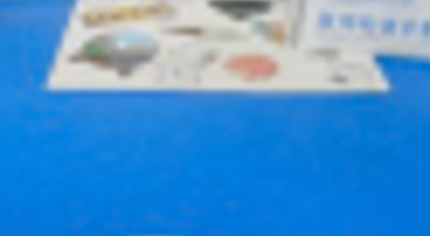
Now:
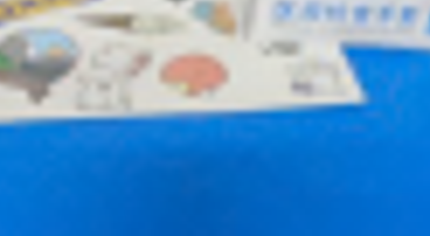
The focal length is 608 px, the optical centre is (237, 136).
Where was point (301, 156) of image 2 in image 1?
[336, 125]
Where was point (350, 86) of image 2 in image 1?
[379, 80]
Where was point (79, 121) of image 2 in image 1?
[156, 93]
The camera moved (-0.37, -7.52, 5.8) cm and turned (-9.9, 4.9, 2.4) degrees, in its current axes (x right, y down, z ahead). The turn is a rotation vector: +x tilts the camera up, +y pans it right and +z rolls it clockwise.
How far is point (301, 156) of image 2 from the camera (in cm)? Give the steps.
In image 1: (336, 125)
Lens distortion: small
Without the rotation = (336, 125) rotated by (9.9, -4.9, -2.4) degrees = (282, 16)
Parallax in y = 16 - 156 = -140 px
Pixels from centre = 16 - 136 = -120 px
Depth = (focal length * move down - pixels from centre * move ahead) / parallax = (608 * (-7.52) - (-120) * 5.8) / (-140) = (-4572.16 - (-696)) / (-140) = -3876.16 / (-140) = 27.7 cm
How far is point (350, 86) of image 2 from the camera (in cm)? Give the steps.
In image 1: (379, 80)
Lens distortion: small
Without the rotation = (379, 80) rotated by (9.9, -4.9, -2.4) degrees = (324, -32)
Parallax in y = -32 - 86 = -118 px
Pixels from centre = -32 - 136 = -168 px
Depth = (focal length * move down - pixels from centre * move ahead) / parallax = (608 * (-7.52) - (-168) * 5.8) / (-118) = (-4572.16 - (-974.4)) / (-118) = -3597.76 / (-118) = 30.5 cm
